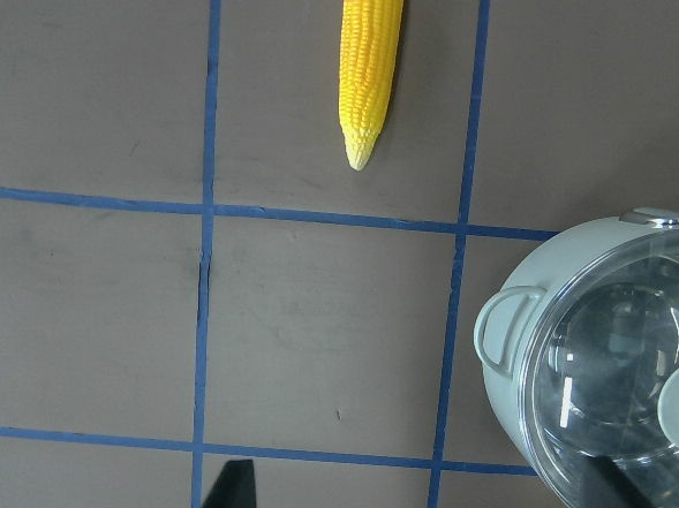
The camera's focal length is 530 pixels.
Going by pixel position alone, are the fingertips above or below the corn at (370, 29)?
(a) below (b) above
a
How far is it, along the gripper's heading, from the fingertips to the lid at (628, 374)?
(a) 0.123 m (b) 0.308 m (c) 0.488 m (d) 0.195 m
b
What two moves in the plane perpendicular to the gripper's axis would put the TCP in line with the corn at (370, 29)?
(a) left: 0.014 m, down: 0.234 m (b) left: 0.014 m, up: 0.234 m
b
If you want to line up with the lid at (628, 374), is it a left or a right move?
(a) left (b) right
b
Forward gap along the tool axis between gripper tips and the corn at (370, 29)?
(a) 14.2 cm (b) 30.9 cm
b
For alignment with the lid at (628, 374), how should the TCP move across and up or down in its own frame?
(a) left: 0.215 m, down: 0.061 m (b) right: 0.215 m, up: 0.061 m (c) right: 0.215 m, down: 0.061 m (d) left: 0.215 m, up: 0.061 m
c
